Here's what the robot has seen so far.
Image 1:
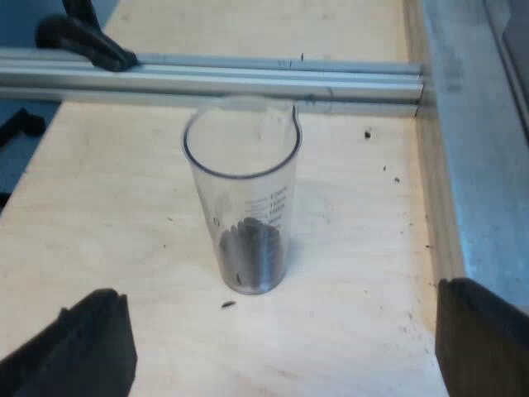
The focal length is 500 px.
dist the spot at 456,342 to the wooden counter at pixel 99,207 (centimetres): 28.0
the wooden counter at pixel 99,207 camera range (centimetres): 33.9
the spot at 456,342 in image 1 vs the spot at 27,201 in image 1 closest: spot at 456,342 in image 1
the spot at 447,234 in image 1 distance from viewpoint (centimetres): 28.0
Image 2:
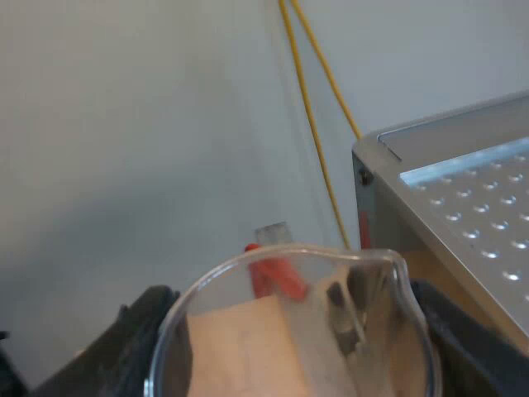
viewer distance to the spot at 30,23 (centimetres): 87.0
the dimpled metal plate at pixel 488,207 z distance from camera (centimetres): 30.3
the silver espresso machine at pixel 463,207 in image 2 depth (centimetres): 30.6
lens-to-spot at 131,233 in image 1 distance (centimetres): 32.6
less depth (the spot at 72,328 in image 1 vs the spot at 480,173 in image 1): spot at 72,328 in image 1
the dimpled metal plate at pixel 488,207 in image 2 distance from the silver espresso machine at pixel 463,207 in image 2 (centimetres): 1.4
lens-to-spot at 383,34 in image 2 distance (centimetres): 105.7
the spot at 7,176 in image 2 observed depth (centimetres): 101.0
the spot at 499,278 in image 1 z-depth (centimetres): 24.5
